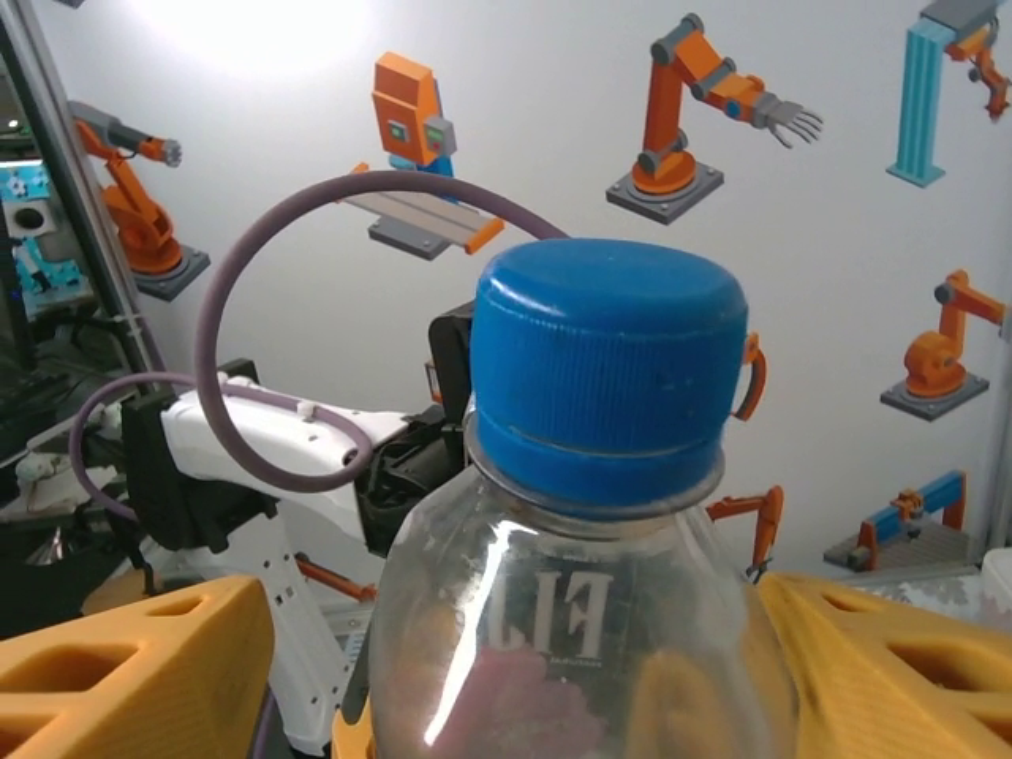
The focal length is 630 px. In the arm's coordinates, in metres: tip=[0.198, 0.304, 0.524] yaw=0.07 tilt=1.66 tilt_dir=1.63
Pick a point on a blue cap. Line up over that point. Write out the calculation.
Blue cap: at (609, 372)
Going straight down, the gripper lands at: (511, 605)
Gap right in the picture ~ 0.017 m
Gap up in the picture ~ -0.005 m, ignoring height (the point only appears above the landing spot because of the viewpoint)
Picture right, in the arm's axes = (cos(yaw), sin(yaw)) = (cos(0.07), sin(0.07)) = (0.998, 0.070)
Picture up, in the arm's axes = (-sin(yaw), cos(yaw)) = (-0.070, 0.998)
Move = gap right * picture right + gap up * picture up = 0.017 * (0.998, 0.070) + (-0.005) * (-0.070, 0.998) = (0.017, -0.004) m
New position = tip + move = (0.198, 0.304) + (0.017, -0.004) = (0.215, 0.300) m
Length of the move = sqrt(0.017**2 + (-0.004)**2) = 0.017 m
Lined up to begin with (within 0.02 m)? 0.017 < 0.02, so yes
